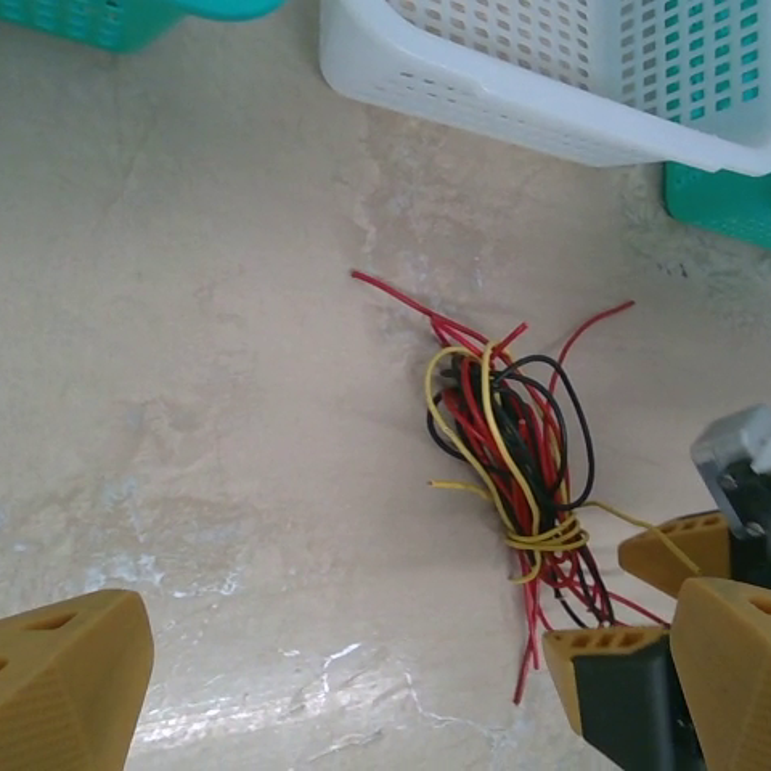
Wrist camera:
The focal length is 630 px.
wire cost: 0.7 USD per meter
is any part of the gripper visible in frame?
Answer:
yes, at the lower edges
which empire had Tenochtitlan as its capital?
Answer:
Tenochtitlan was the capital of the Aztec Empire.
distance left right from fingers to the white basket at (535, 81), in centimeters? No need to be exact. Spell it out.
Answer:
Five centimetres right.
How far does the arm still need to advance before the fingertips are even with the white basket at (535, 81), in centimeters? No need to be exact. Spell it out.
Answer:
Twenty centimetres.
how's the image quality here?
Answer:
a bit soft and grainy, with glare near the bottom
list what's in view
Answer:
A bundle of red, black and yellow wires, a white basket, teal plastic containers and yellow-and-black gripper parts on a worn beige surface.
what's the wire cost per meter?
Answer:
0.7 USD
